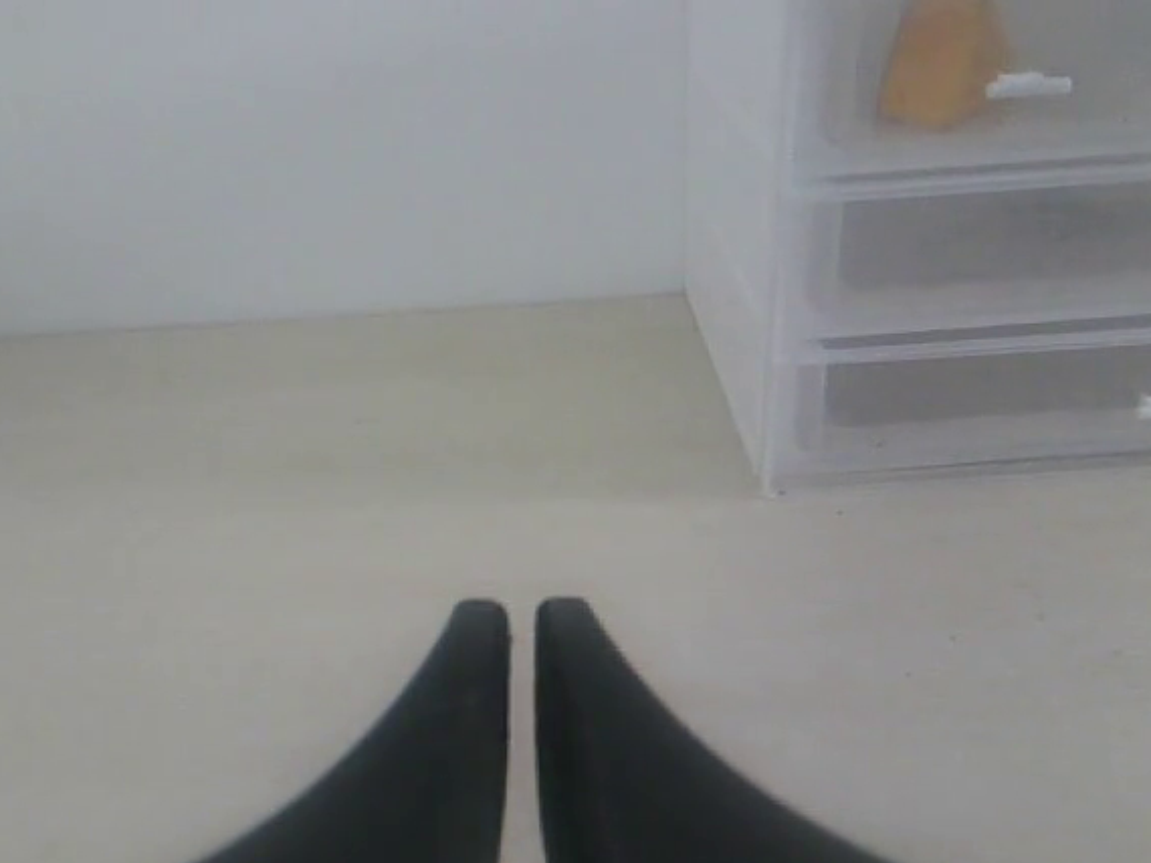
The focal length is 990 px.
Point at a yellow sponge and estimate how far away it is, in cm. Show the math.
Location: (944, 67)
Endpoints: (891, 50), (996, 74)
Span in the image = √((996 - 891)² + (74 - 50)²) = 108 px
Real span ≈ 4.5 cm
Distance from the camera = focal length × real span / span in the image = 990 × 4.5 / 108 = 41.2 cm
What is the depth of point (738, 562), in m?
0.442
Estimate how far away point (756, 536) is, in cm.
45.8
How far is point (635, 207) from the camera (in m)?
0.656
